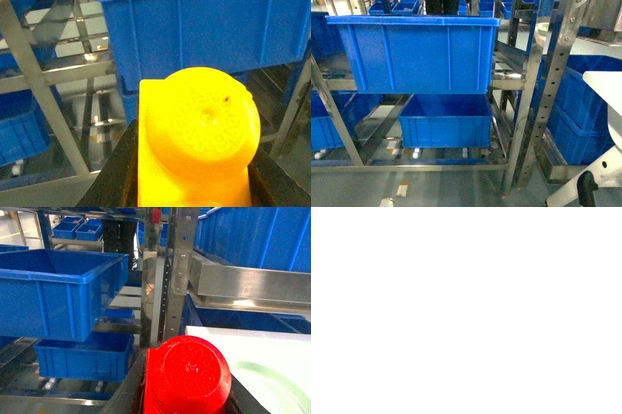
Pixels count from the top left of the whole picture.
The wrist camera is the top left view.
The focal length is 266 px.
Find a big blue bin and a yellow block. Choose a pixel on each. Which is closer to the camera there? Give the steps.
Big blue bin: pixel (217, 6), depth ≈ 36.9 cm
Yellow block: pixel (198, 143), depth ≈ 6.4 cm
Depths: 6.4 < 36.9
Closer to the camera: yellow block
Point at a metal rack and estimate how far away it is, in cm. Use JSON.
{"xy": [14, 46], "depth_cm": 48.3}
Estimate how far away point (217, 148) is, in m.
0.06
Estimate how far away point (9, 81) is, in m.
0.53
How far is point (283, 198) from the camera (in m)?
0.06
